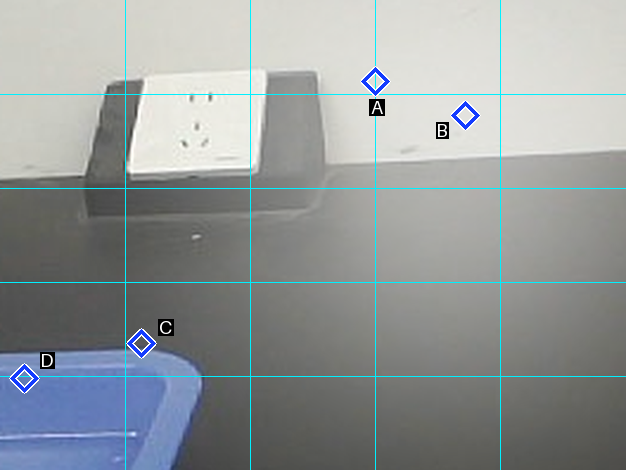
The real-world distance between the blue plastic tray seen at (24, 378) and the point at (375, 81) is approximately 389 millimetres.
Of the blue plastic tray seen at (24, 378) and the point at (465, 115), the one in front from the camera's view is the blue plastic tray seen at (24, 378).
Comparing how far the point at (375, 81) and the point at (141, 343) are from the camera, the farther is the point at (375, 81).
